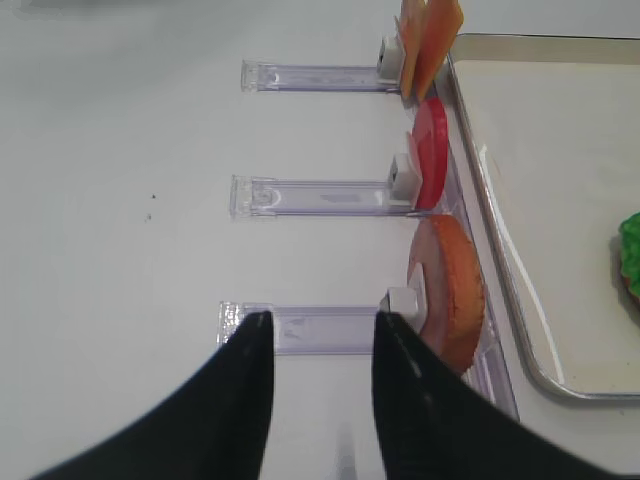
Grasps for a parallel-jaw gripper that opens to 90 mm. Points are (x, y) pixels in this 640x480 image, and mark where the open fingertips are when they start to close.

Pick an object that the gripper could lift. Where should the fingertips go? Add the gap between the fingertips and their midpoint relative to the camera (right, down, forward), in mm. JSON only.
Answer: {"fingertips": [[403, 137], [454, 153]], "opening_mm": 39, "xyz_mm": [80, -54, 363]}

